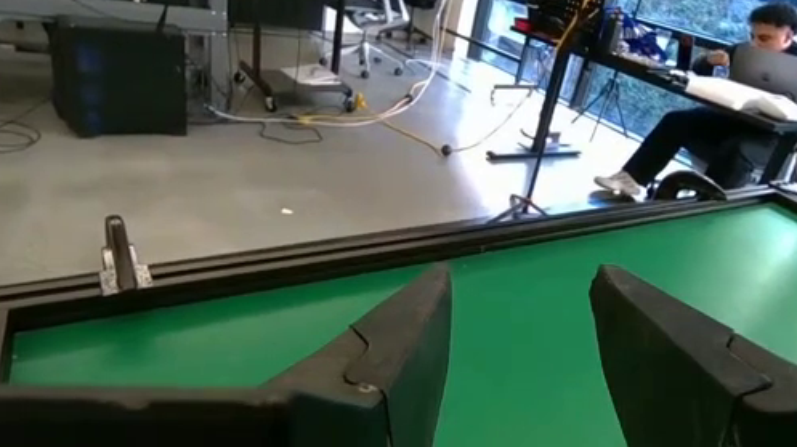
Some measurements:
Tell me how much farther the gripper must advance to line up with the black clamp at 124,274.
16.6 centimeters
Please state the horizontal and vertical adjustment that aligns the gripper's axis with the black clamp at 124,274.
left: 20.6 centimeters, down: 8.3 centimeters
